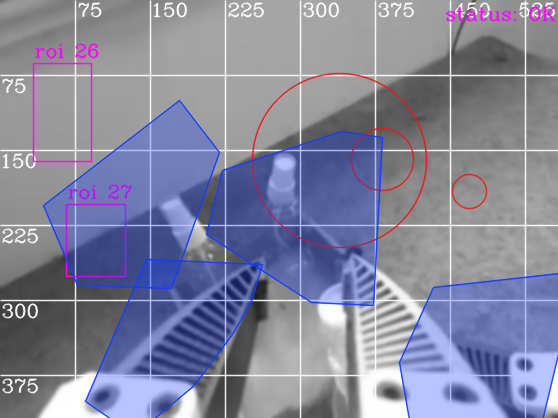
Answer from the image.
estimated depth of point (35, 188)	16.4 in
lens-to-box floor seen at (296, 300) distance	15.0 in
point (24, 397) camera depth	14.2 in
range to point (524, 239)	15.3 in
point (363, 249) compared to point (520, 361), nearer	point (520, 361)
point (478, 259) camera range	15.0 in
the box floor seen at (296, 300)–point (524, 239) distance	9.1 in
